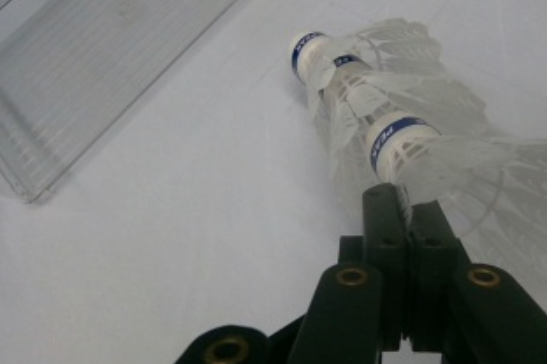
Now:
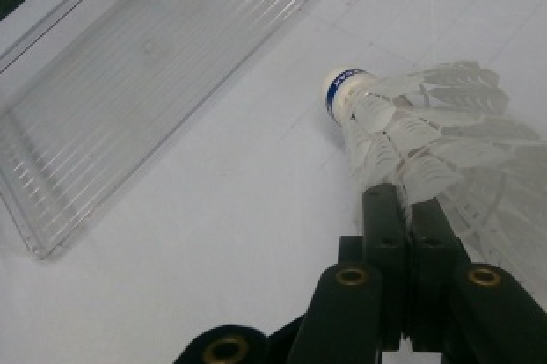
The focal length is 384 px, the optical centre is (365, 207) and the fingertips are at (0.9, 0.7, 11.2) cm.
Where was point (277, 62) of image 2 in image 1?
[246, 21]
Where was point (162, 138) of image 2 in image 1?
[141, 91]
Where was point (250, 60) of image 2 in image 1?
[221, 20]
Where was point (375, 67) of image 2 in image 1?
[333, 28]
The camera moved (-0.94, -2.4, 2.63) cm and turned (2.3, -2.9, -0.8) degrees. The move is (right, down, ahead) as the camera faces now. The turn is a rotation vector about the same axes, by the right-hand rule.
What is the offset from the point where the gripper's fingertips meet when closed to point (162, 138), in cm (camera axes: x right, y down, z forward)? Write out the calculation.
Match in image 1: (141, 91)
Lens distortion: small
With the camera's turn undone = (141, 91) rotated by (-2.3, 2.9, 0.8) degrees = (170, 108)
Disparity in y = 108 - 138 = -30 px
Pixels from centre = 108 - 207 = -99 px
Depth = (focal length · move down - pixels from centre · move ahead) / disparity = (384 · (-2.4) - (-99) · 2.63) / (-30) = (-921.6 - (-260.37)) / (-30) = -661.23 / (-30) = 22.0 cm
Right of the camera = (x - centre x) · depth / focal length = (162 - 365) · 22.0 / 384 = -11.6 cm
Down from the camera = (y - centre y) · depth / focal length = (138 - 207) · 22.0 / 384 = -4.0 cm
Offset = (right, down, depth) - fingertips = (-11.6, -4.0, 22.0) - (0.9, 0.7, 11.2) = (-12.5, -4.7, 10.8) cm
Between the fingers? no
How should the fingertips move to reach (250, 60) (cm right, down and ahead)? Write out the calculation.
Match in image 1: (221, 20)
Lens distortion: small, but the point shifts too little to triangulate reliably
Estimated depth ≈ 22.1 cm
Right of the camera = (x - centre x) · depth / focal length = (250 - 365) · 22.1 / 384 = -6.6 cm
Down from the camera = (y - centre y) · depth / focal length = (60 - 207) · 22.1 / 384 = -8.5 cm
Offset = (right, down, depth) - fingertips = (-6.6, -8.5, 22.1) - (0.9, 0.7, 11.2) = (-7.5, -9.2, 10.9) cm
Between the fingers? no
